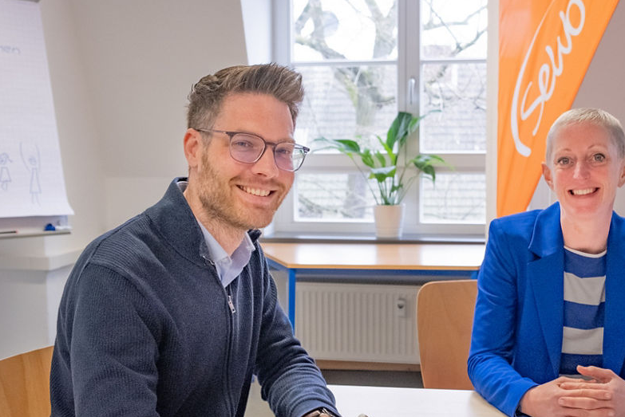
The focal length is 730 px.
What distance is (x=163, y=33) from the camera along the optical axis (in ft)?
12.8

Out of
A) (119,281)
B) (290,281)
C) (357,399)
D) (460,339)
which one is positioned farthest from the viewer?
(290,281)

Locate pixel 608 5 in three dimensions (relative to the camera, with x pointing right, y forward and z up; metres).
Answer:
(0.84, 2.04, 0.57)

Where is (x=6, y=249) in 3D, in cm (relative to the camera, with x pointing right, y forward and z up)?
(-146, 359, -20)

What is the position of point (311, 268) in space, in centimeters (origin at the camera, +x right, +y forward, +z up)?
(0, 334, -27)

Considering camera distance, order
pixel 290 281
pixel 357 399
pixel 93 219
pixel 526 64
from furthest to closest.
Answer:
1. pixel 93 219
2. pixel 290 281
3. pixel 526 64
4. pixel 357 399

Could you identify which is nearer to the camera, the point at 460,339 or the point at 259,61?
the point at 460,339

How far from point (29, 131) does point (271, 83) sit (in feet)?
6.89

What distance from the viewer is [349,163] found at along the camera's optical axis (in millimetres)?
4376

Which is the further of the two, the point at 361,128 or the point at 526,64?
the point at 361,128

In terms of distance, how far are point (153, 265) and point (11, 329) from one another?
2.84 meters

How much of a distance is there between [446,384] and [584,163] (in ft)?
2.16

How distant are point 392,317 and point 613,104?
163 centimetres

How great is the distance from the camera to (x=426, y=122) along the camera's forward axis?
4.28 meters

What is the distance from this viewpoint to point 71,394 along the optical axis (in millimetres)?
1139

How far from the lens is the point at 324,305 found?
415 cm

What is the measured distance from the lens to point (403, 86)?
428cm

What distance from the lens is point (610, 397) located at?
119cm

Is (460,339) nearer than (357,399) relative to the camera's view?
No

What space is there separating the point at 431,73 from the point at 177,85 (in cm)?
144

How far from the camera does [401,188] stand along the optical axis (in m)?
4.32

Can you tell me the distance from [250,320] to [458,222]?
313 centimetres

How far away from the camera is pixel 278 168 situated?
1.26m
